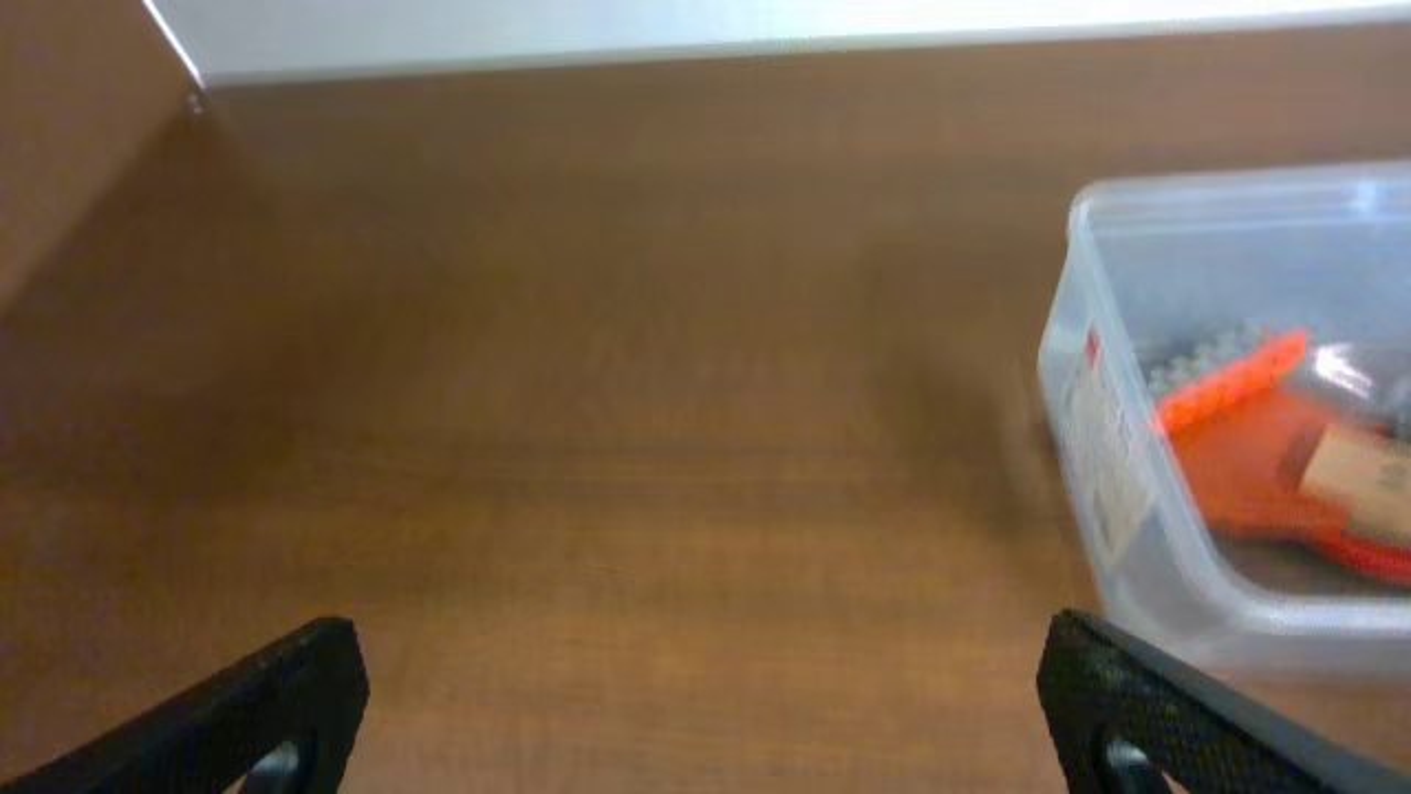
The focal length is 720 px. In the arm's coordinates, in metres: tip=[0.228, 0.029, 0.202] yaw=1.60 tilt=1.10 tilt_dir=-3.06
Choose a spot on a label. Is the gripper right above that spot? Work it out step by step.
Label: at (1110, 484)
Where the gripper would land: below the picture
Gap right in the picture ~ 0.138 m
Gap up in the picture ~ 0.106 m
Picture right, in the arm's axes = (cos(yaw), sin(yaw)) = (cos(1.60), sin(1.60)) = (-0.029, 1.000)
Picture up, in the arm's axes = (-sin(yaw), cos(yaw)) = (-1.000, -0.029)
Move = gap right * picture right + gap up * picture up = 0.138 * (-0.029, 1.000) + 0.106 * (-1.000, -0.029) = (-0.110, 0.135) m
Goal = tip + move = (0.228, 0.029) + (-0.110, 0.135) = (0.118, 0.164) m
Length of the move = sqrt((-0.110)**2 + 0.135**2) = 0.174 m
Lined up (within 0.02 m)? 0.174 >= 0.02, so no
